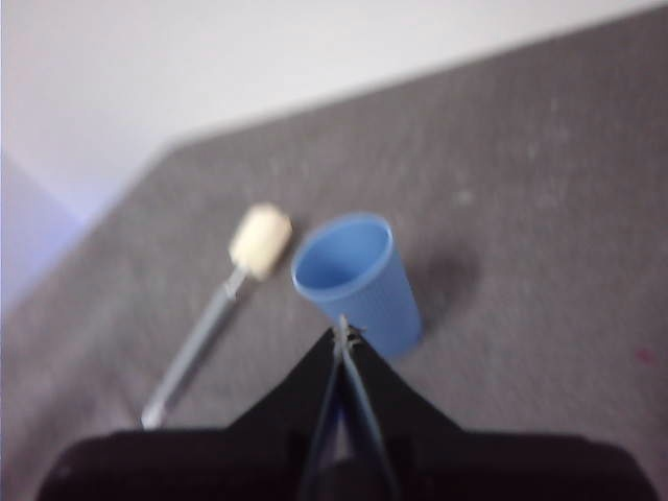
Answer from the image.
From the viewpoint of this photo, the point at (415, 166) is 22.7 inches away.
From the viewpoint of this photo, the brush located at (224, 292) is 22.1 inches away.
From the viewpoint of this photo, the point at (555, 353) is 13.4 inches away.
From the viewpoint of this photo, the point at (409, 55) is 28.5 inches away.
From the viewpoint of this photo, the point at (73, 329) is 26.4 inches away.
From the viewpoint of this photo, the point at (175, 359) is 20.7 inches away.
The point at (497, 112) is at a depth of 22.8 inches.
